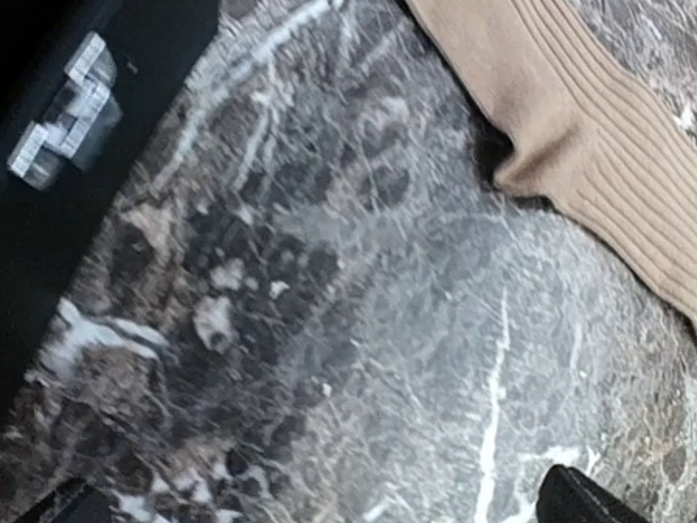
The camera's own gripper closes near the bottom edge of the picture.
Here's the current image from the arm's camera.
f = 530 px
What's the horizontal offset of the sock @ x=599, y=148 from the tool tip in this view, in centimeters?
Estimate: 11 centimeters right.
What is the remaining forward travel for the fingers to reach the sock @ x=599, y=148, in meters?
Roughly 0.13 meters ahead of the tips.
